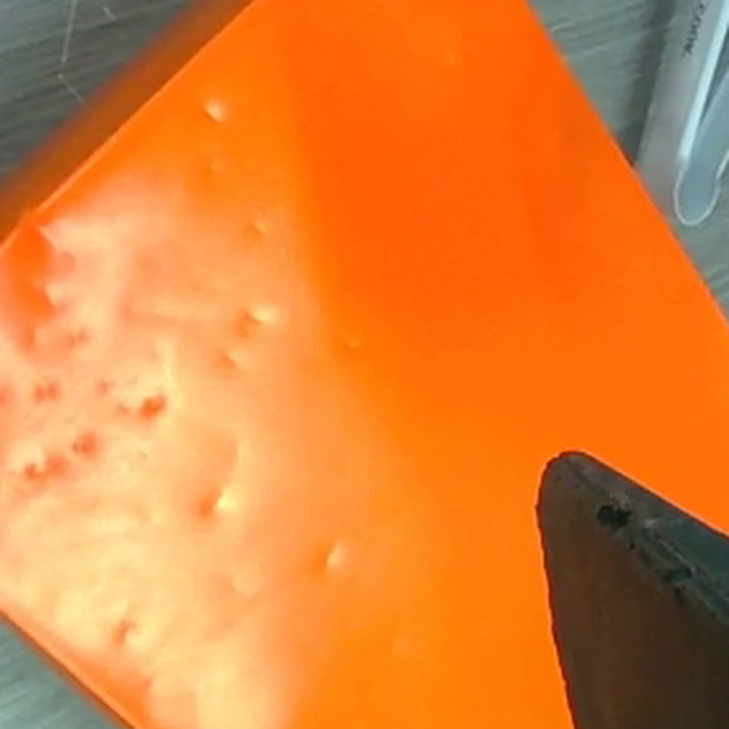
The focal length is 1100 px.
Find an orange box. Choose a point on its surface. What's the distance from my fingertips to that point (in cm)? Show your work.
Where the fingertips would meet: pixel (260, 464), depth ≈ 14.9 cm
Orange box: pixel (321, 288), depth ≈ 27.0 cm
Forward = object depth - fingertip depth = 27.0 - 14.9 = 12.1 cm
Right of the fingertips ≈ 1.3 cm
Down from the fingertips ≈ -2.9 cm
Straight-line distance = √(forward² + right² + down²) = √(12.1² + 1.3² + (-2.9)²) = 12.5 cm
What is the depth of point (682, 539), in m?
0.103
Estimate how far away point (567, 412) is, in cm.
30.8
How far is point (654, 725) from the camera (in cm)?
10.0
